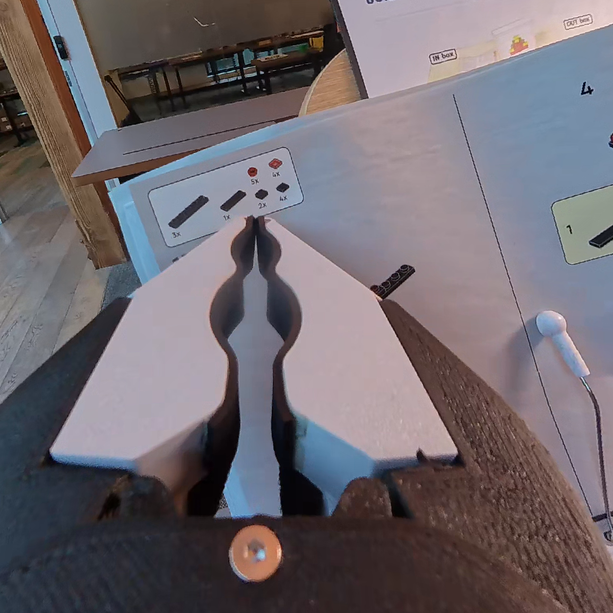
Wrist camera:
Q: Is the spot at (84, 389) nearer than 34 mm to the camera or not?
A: nope
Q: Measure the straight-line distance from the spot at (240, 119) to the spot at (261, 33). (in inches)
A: approximately 75.9 in
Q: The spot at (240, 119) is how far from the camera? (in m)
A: approximately 1.597 m
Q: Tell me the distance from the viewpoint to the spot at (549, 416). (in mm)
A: approximately 194 mm
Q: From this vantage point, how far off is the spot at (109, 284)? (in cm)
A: approximately 213.2 cm
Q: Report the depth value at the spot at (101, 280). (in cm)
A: approximately 217.7 cm
